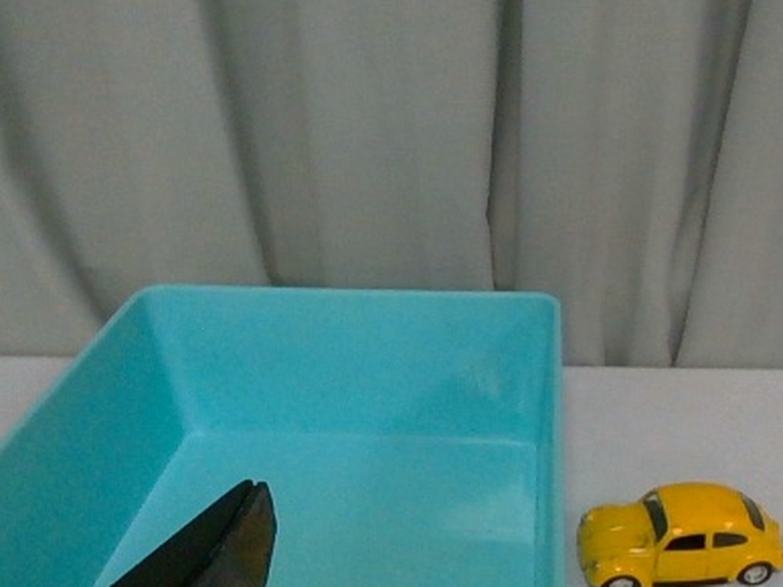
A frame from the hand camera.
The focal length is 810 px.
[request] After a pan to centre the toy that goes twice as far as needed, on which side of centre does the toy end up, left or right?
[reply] left
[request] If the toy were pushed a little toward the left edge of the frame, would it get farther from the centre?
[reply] no
